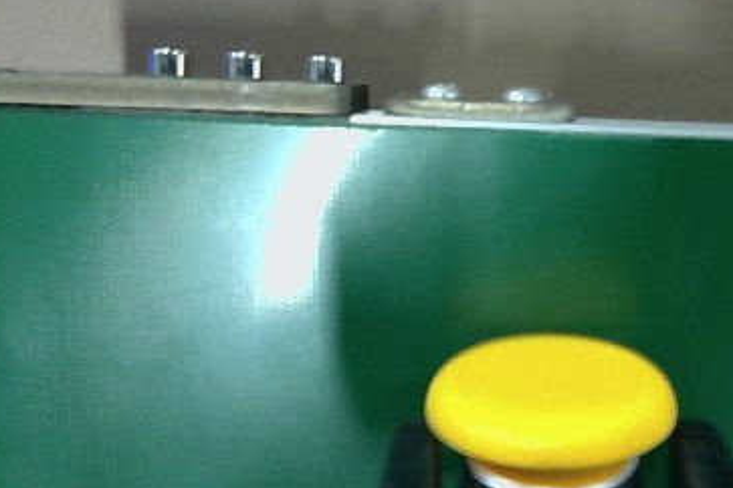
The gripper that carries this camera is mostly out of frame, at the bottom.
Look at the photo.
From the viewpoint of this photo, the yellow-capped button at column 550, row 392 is 14.9 cm away.
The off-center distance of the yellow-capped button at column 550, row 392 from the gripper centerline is 0.4 cm to the left.
